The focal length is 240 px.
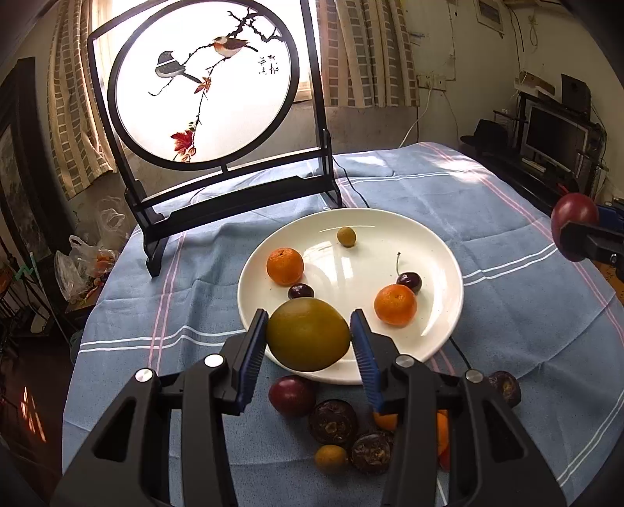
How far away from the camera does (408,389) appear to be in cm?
6.3

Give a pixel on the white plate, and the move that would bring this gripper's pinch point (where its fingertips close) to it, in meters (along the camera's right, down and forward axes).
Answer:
[351, 265], offset (0.055, -0.023, 0.173)

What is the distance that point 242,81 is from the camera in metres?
0.277

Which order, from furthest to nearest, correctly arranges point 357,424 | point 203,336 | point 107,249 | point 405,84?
point 107,249 > point 405,84 > point 203,336 > point 357,424

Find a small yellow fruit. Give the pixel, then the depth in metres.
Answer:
(330,459), 0.130 metres

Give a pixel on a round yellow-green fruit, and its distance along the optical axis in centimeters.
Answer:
(308, 339), 9.9 centimeters

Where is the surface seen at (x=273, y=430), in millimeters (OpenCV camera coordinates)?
(-30, 152, 168)

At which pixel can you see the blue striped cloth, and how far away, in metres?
(488, 234), 0.320 metres

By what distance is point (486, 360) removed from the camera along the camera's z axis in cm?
17.9

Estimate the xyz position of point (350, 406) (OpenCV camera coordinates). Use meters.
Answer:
(0.035, 0.123, 0.166)

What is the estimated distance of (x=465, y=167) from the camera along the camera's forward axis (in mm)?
489

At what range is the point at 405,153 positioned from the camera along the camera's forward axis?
0.590 m

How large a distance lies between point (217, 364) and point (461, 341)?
241 mm

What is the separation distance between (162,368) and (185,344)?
0.048 metres

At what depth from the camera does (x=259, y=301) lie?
267 millimetres

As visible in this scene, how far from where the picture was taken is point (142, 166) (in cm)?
89.7

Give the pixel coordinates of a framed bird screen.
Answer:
[203,86]

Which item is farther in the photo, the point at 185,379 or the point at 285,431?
the point at 285,431

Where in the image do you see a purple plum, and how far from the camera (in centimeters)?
(291, 395), 16.8 centimeters

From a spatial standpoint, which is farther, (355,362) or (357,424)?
(355,362)

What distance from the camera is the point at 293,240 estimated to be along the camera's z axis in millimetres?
337

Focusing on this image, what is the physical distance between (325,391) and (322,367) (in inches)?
4.52

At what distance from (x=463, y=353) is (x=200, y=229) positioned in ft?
1.491
